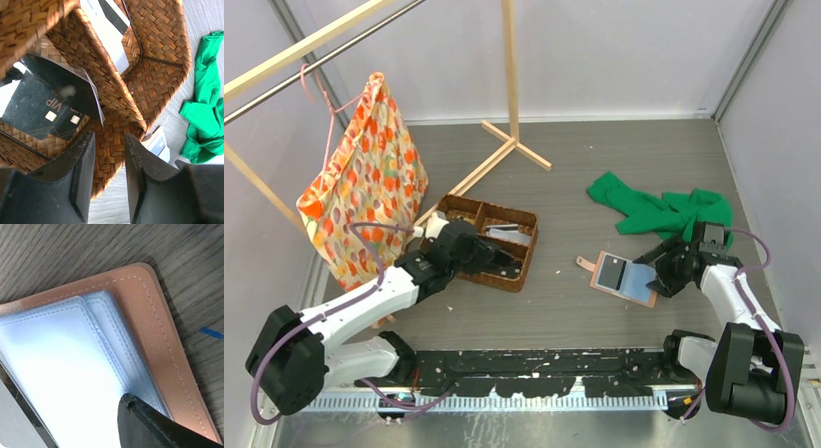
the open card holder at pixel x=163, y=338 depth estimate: 129 millimetres
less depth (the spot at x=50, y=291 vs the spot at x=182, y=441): The spot at x=182, y=441
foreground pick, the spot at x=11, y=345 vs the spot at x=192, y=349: The spot at x=192, y=349
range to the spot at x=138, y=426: 116 millimetres
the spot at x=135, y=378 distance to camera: 142 millimetres
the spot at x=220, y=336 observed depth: 126 millimetres
